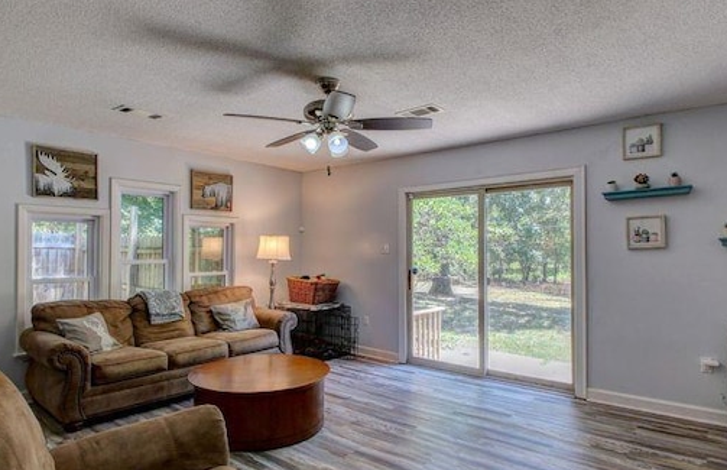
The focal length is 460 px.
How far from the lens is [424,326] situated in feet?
17.6

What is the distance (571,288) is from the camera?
169 inches

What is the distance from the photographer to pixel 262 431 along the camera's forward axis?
3084mm

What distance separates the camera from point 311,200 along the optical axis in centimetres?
645

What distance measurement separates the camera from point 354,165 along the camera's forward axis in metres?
5.96

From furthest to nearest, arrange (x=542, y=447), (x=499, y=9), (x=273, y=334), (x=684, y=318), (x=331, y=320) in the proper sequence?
(x=331, y=320), (x=273, y=334), (x=684, y=318), (x=542, y=447), (x=499, y=9)

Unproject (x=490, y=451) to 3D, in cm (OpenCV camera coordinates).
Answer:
(85, 146, 303)

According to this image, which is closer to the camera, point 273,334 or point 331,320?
point 273,334

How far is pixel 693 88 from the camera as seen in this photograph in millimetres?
3238

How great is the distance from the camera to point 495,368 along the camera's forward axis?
480cm

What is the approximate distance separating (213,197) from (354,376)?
2642 mm

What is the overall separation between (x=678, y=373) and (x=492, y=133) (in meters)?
2.59

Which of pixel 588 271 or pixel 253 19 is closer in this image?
pixel 253 19

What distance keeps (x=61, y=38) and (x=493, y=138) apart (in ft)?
11.9

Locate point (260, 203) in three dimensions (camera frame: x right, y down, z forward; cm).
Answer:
(-133, -41, 599)

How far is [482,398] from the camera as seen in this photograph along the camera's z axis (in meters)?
4.10

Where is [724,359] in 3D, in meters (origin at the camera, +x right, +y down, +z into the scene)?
(2.77, 0.95, 3.49)

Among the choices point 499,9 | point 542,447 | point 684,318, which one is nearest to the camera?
point 499,9

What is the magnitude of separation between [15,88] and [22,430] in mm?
2951

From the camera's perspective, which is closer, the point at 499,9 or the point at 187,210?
the point at 499,9

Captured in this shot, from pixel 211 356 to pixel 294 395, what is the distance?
1382 millimetres

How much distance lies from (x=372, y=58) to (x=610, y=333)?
3.10 metres

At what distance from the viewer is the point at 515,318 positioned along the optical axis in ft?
15.3
